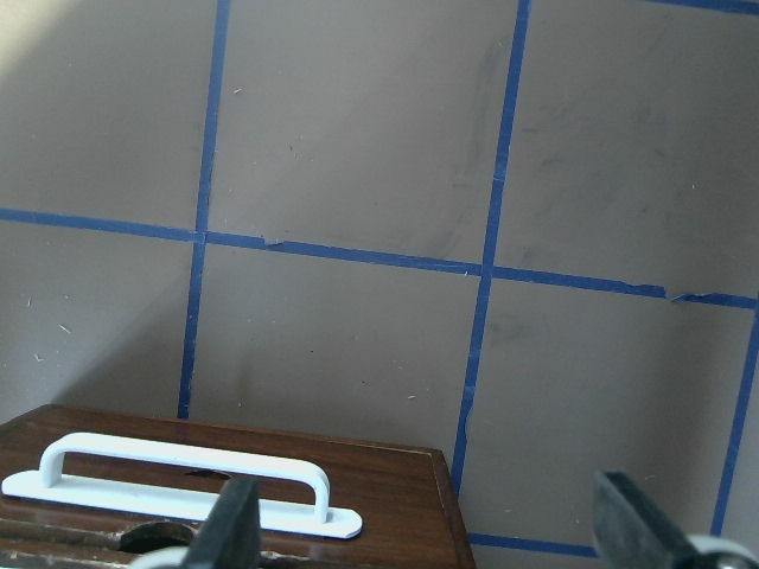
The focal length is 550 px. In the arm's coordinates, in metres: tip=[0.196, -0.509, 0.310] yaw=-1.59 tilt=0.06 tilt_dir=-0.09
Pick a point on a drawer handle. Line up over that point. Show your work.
Drawer handle: pixel (180, 454)
Where the gripper would land: (398, 340)
Offset right in the image ≈ -0.127 m
Offset up in the image ≈ -0.039 m
Image right, in the arm's axes = (cos(yaw), sin(yaw)) = (cos(-1.59), sin(-1.59)) = (-0.019, -1.000)
Image up, in the arm's axes = (-sin(yaw), cos(yaw)) = (1.000, -0.019)
Move = offset right × image right + offset up × image up = -0.127 × (-0.019, -1.000) + (-0.039) × (1.000, -0.019) = (-0.037, 0.128) m
Target = tip + move = (0.196, -0.509) + (-0.037, 0.128) = (0.159, -0.381) m
Length of the move = √((-0.037)² + 0.128²) = 0.133 m
Lined up before moving (within 0.02 m)? 0.133 ≥ 0.02, so no
